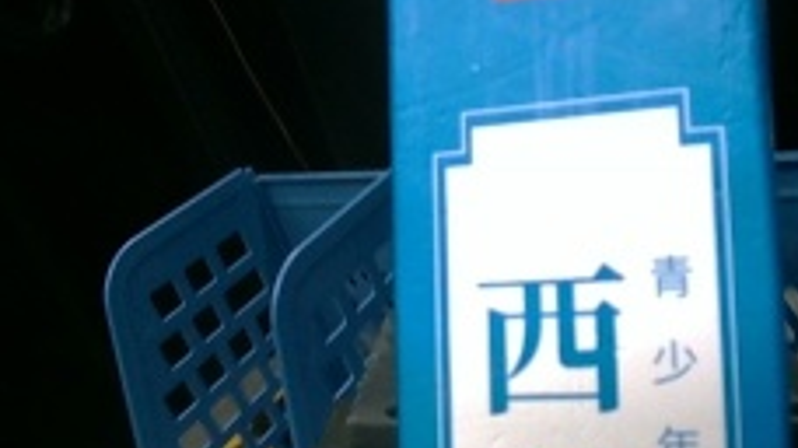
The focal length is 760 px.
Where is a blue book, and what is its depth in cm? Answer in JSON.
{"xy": [593, 344], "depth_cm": 7.0}
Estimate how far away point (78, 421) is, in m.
1.401
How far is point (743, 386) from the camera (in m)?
0.067
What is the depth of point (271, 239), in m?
0.347
